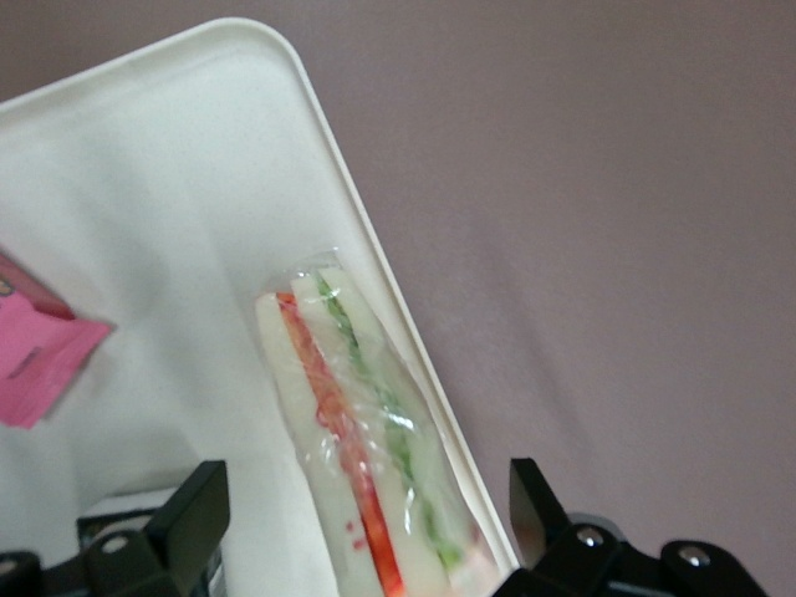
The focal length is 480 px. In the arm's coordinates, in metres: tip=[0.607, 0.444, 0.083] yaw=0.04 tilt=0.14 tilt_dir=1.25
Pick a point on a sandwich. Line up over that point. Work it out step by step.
Sandwich: pixel (350, 412)
Where the gripper would land: (374, 438)
Error right in the image ≈ -0.010 m
Error up in the image ≈ 0.008 m
Image right, in the arm's axes = (cos(yaw), sin(yaw)) = (cos(0.04), sin(0.04)) = (0.999, 0.040)
Image up, in the arm's axes = (-sin(yaw), cos(yaw)) = (-0.040, 0.999)
Move = error right * image right + error up * image up = -0.010 * (0.999, 0.040) + 0.008 * (-0.040, 0.999) = (-0.010, 0.008) m
Goal = tip + move = (0.607, 0.444) + (-0.010, 0.008) = (0.597, 0.452) m
Length of the move = sqrt((-0.010)^2 + 0.008^2) = 0.013 m
Lined up to begin with (within 0.02 m)? 0.013 < 0.02, so yes
